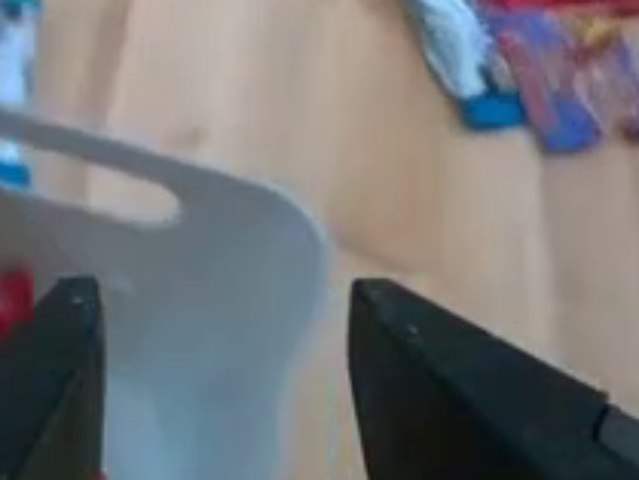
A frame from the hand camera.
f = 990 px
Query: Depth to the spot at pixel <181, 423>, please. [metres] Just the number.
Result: 0.306
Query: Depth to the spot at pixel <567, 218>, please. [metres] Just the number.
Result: 0.416
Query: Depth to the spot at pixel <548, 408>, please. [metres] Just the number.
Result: 0.080
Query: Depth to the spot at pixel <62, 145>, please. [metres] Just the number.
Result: 0.250
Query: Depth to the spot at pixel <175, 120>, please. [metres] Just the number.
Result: 0.364
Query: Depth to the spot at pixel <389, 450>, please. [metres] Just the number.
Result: 0.098
